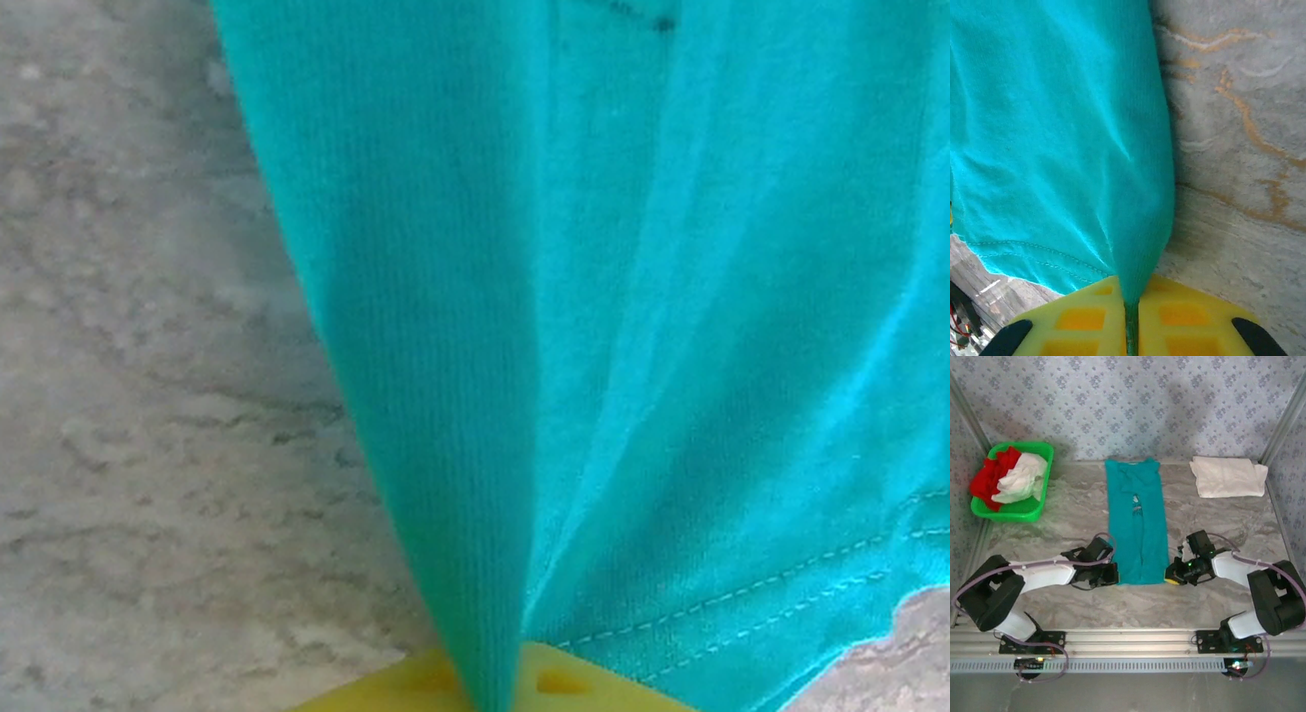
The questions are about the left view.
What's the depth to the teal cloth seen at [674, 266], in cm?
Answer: Around 9.7 cm.
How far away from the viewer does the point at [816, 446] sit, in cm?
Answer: 11.5 cm.
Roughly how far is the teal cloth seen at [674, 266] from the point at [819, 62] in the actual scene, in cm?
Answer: About 3.2 cm apart.
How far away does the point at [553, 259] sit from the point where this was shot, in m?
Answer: 0.089 m, roughly.
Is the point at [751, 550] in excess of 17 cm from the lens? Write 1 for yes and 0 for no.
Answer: 0
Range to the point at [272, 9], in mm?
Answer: I'd say 69 mm.
